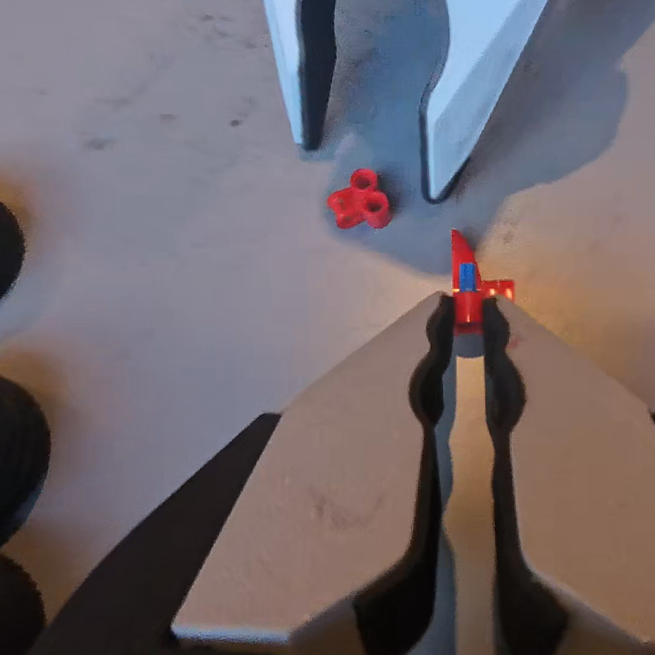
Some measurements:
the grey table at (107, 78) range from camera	0.212 m.
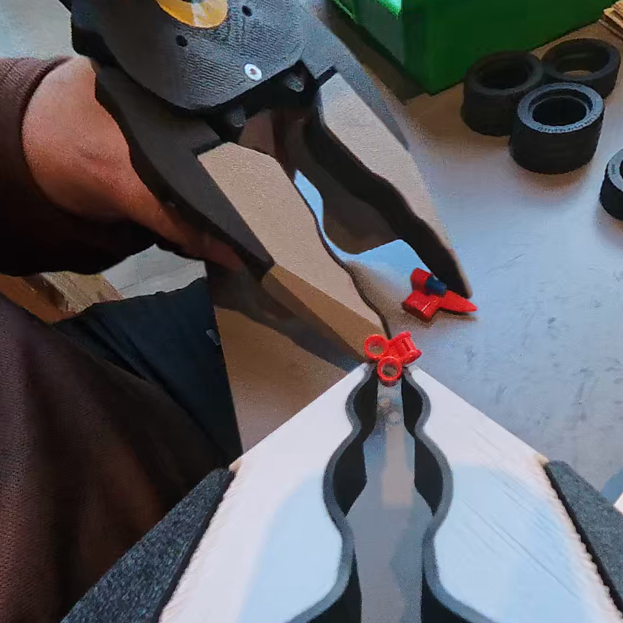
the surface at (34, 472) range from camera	0.219 m.
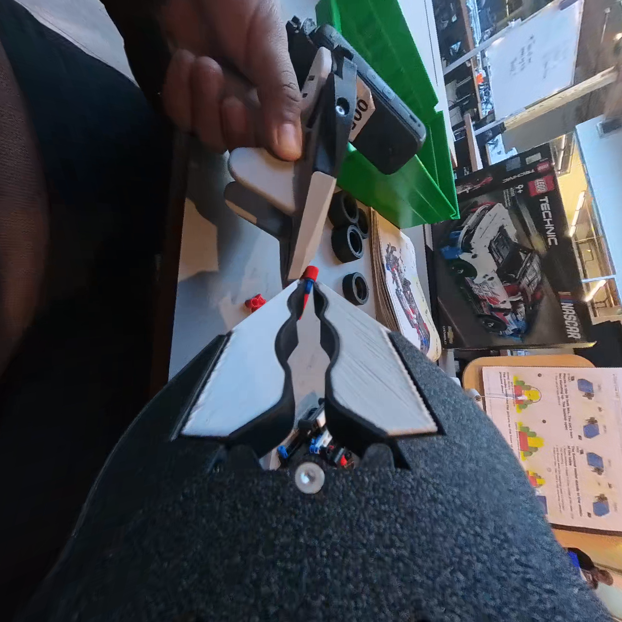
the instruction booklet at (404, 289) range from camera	0.441 m.
